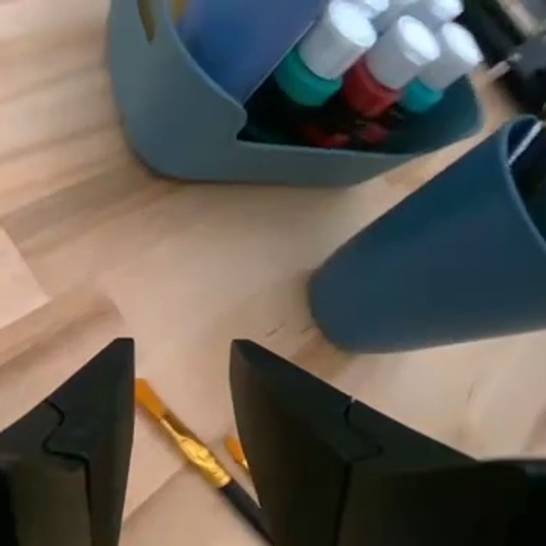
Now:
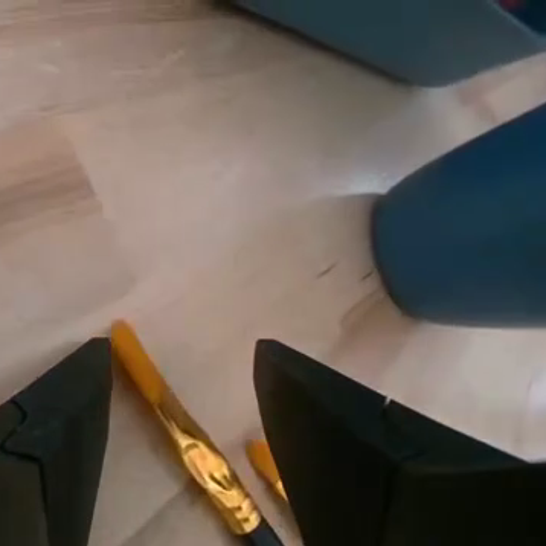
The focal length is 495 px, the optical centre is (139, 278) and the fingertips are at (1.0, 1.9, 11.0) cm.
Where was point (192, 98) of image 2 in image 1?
[174, 242]
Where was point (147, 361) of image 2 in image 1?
[156, 397]
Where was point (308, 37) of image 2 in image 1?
[249, 182]
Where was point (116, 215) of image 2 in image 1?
[133, 321]
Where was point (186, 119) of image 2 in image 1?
[172, 254]
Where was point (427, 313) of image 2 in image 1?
[357, 345]
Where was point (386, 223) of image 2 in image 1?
[320, 287]
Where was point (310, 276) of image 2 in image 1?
[263, 335]
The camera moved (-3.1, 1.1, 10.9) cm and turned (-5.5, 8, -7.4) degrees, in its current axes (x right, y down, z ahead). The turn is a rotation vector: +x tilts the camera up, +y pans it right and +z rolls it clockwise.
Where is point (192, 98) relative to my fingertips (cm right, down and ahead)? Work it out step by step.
Match in image 1: (174, 242)
Lens distortion: small
With the camera's turn undone = (174, 242) rotated by (5.5, -8, 7.4) degrees = (112, 194)
Shift in y = 194 - 98 = 96 px
Pixels from centre = 194 - 278 = -84 px
Depth = (focal length × move down - pixels from centre × move ahead) / shift = (495 × 1.1 - (-84) × 10.9) / 96 = (544.5 - (-915.6)) / 96 = 1460.1 / 96 = 15.2 cm
Right of the camera = (x - centre x) × depth / focal length = (192 - 139) × 15.2 / 495 = 1.6 cm
Down from the camera = (y - centre y) × depth / focal length = (98 - 278) × 15.2 / 495 = -5.5 cm
Offset = (right, down, depth) - fingertips = (1.6, -5.5, 15.2) - (1.0, 1.9, 11.0) = (0.6, -7.4, 4.2) cm
Would the fingertips close on that exact spot? no
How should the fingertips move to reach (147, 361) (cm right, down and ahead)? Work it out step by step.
Match in image 1: (156, 397)
Lens distortion: small
With the camera's turn undone = (156, 397) rotated by (5.5, -8, 7.4) degrees = (75, 345)
Shift in x = 75 - 147 = -72 px
Pixels from centre = 75 - 139 = -64 px
Depth = (focal length × move right - pixels from centre × move ahead) / shift = (495 × (-3.1) - (-64) × 10.9) / (-72) = (-1534.5 - (-697.6)) / (-72) = -836.9 / (-72) = 11.6 cm
Right of the camera = (x - centre x) × depth / focal length = (147 - 139) × 11.6 / 495 = 0.2 cm
Down from the camera = (y - centre y) × depth / focal length = (361 - 278) × 11.6 / 495 = 1.9 cm
Offset = (right, down, depth) - fingertips = (0.2, 1.9, 11.6) - (1.0, 1.9, 11.0) = (-0.8, 0.0, 0.6) cm
Would the fingertips close on that exact spot? maybe
